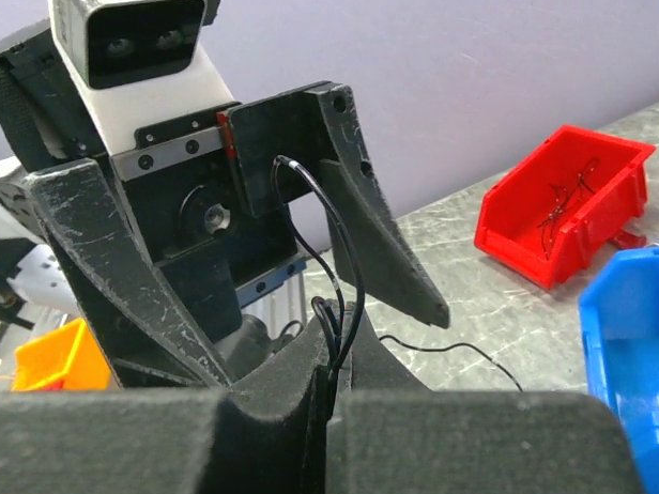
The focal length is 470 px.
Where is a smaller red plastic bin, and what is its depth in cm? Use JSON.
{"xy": [562, 204], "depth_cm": 58.6}
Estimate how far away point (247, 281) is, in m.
0.23
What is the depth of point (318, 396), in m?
0.07
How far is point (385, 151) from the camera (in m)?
0.69
